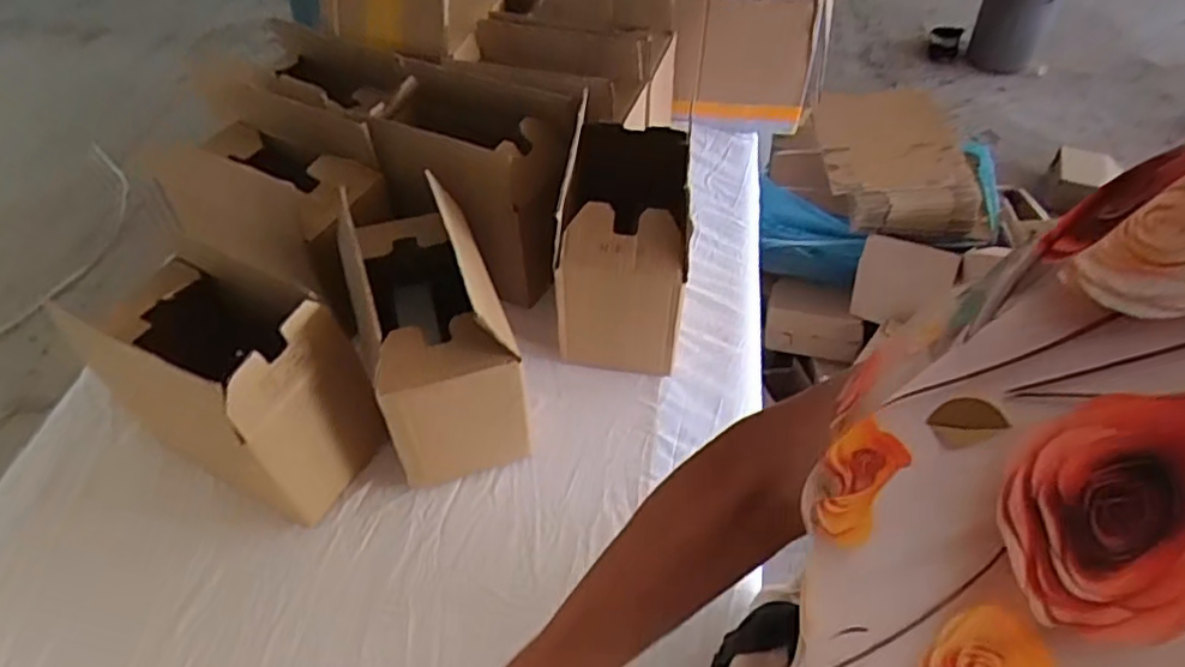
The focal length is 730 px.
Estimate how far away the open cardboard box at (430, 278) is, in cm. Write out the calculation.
Edge pixels: (341, 187), (446, 482)
Real size ~ 31.8 cm
Size in the image = sqrt((446 - 341)**2 + (482 - 187)**2) = 313 px
Distance = focal length * real size / size in the image = 730 * 31.8 / 313 = 74.2 cm
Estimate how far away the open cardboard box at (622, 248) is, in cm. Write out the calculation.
Edge pixels: (631, 129), (612, 370)
Real size ~ 27.4 cm
Size in the image = sqrt((631 - 612)**2 + (370 - 129)**2) = 242 px
Distance = focal length * real size / size in the image = 730 * 27.4 / 242 = 82.7 cm
